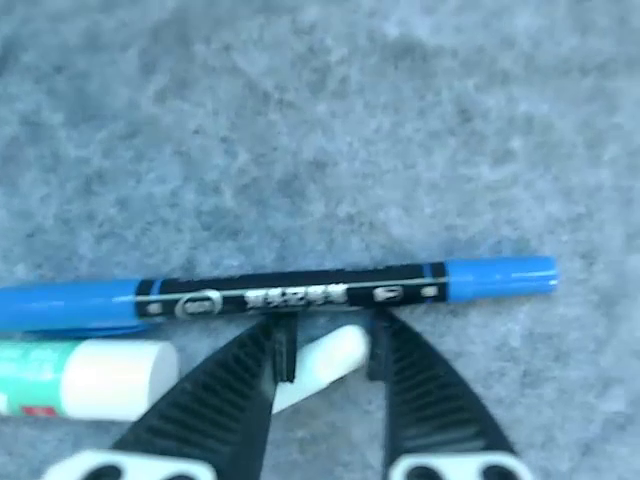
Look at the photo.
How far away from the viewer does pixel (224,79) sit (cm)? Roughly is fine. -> ~10 cm
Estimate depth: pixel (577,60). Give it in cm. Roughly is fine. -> ~9 cm
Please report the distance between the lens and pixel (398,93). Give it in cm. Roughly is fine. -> ~10 cm
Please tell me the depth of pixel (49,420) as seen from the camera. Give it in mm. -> ~136 mm
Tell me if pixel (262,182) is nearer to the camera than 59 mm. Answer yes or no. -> no
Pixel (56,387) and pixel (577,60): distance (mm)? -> ~140 mm
